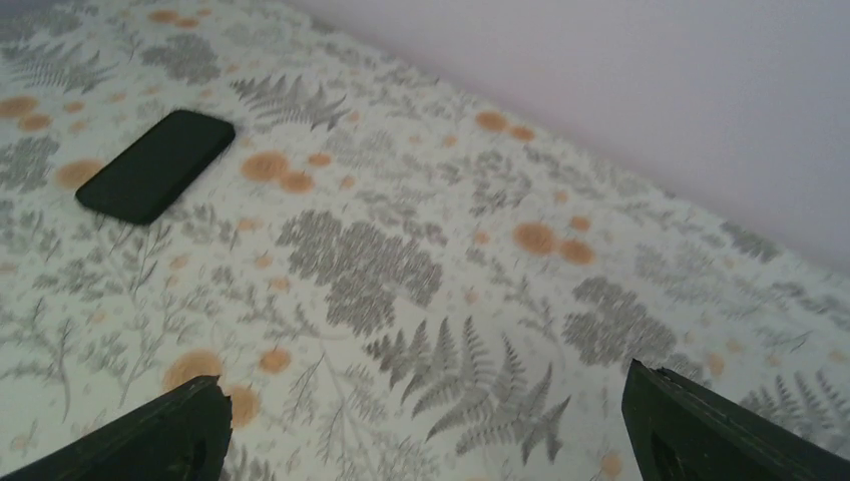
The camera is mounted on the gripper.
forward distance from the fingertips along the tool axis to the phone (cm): 30
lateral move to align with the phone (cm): left by 28
